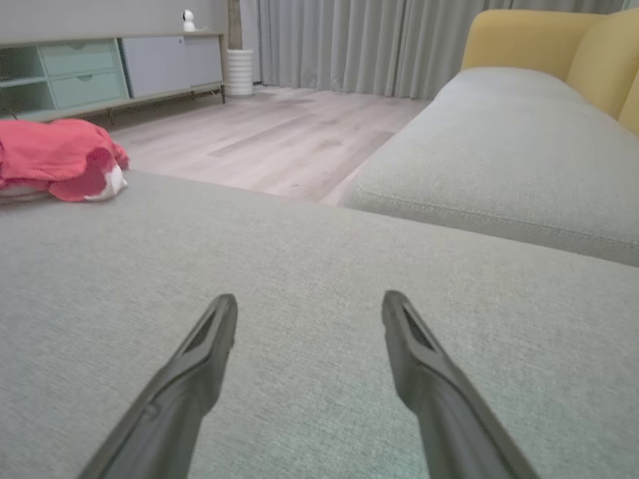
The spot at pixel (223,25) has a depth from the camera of 328 cm.
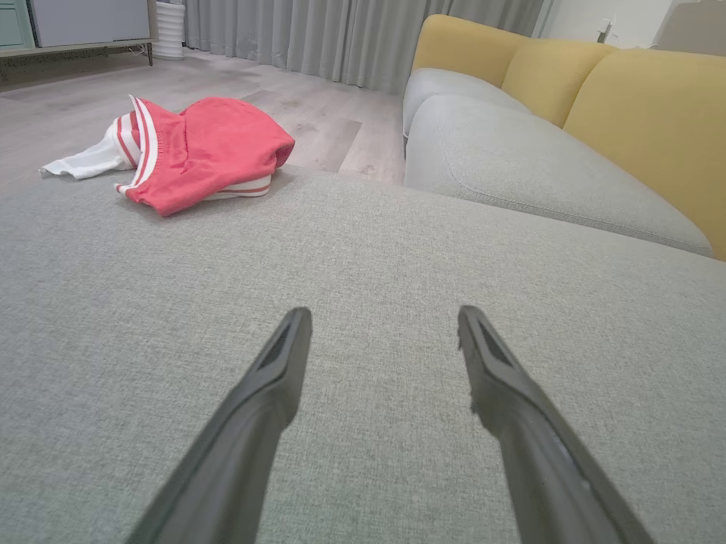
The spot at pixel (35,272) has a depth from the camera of 23 cm.
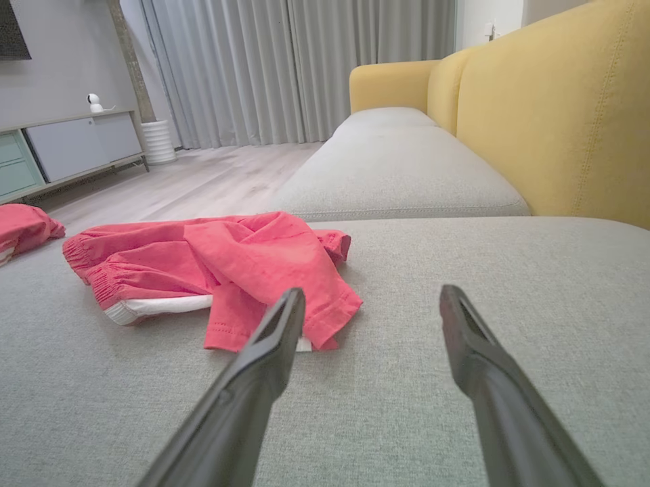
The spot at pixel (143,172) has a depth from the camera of 310 cm.
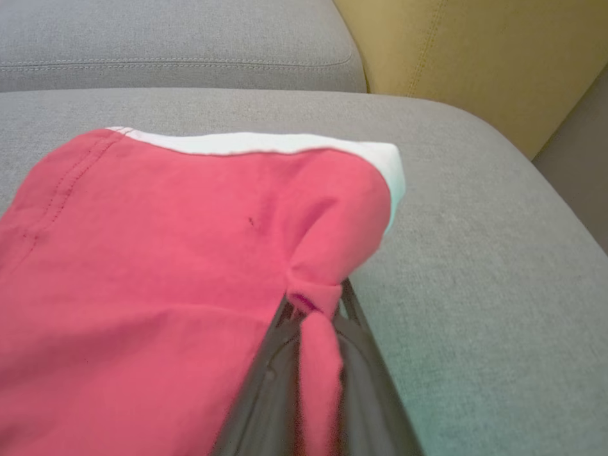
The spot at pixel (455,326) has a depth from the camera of 16 cm.
